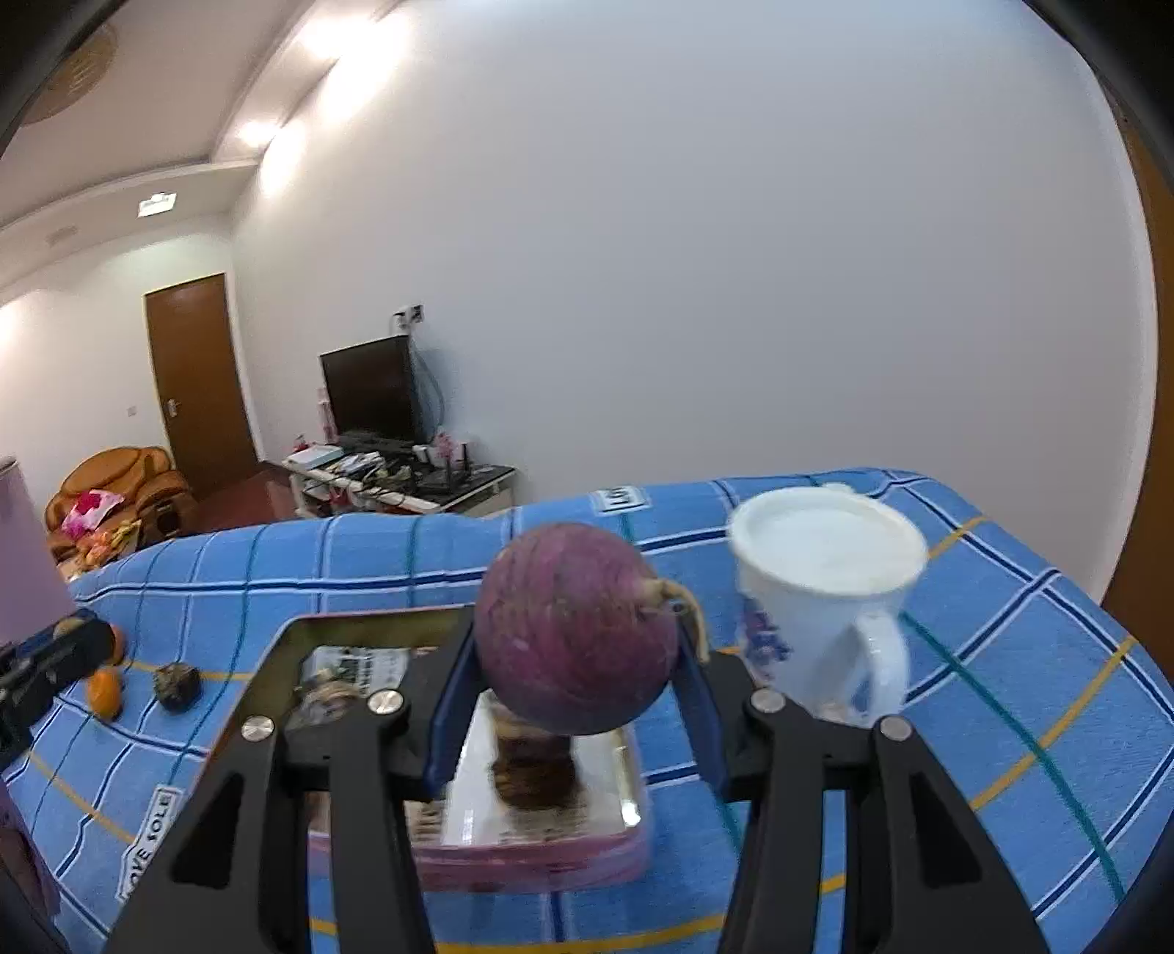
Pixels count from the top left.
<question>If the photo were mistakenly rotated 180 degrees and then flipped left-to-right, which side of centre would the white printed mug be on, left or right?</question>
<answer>Right.</answer>
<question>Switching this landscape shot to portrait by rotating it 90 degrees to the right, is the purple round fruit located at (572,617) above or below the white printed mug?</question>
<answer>Above.</answer>
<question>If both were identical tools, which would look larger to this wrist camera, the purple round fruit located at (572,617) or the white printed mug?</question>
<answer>The purple round fruit.</answer>
